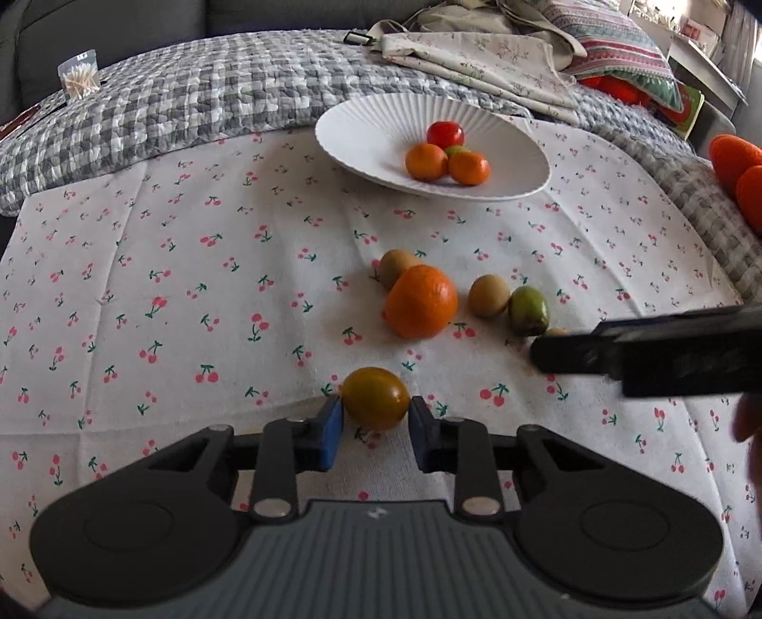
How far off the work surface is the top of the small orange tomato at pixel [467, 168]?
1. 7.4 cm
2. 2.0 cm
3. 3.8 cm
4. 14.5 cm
3. 3.8 cm
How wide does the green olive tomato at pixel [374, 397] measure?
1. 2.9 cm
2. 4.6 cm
1. 2.9 cm
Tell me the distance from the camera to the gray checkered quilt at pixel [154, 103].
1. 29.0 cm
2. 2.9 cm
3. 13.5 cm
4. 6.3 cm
1. 29.0 cm
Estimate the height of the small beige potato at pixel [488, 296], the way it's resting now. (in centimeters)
1.9 cm.
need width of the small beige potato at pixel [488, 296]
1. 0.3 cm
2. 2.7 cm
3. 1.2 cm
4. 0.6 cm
2. 2.7 cm
